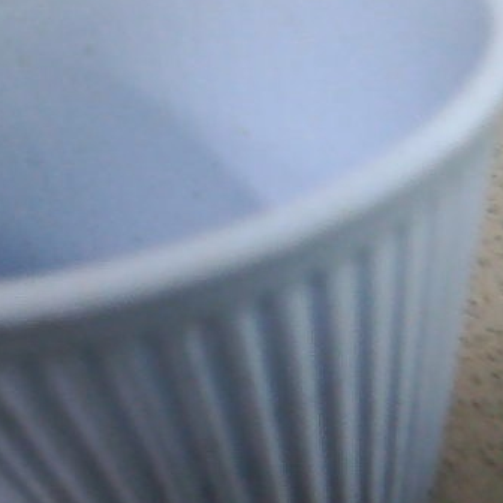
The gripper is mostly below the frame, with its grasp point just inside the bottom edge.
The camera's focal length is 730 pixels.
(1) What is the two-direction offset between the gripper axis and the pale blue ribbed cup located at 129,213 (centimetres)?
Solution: left: 2.2 / up: 4.0
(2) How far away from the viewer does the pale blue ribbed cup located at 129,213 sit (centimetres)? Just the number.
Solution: 12.4
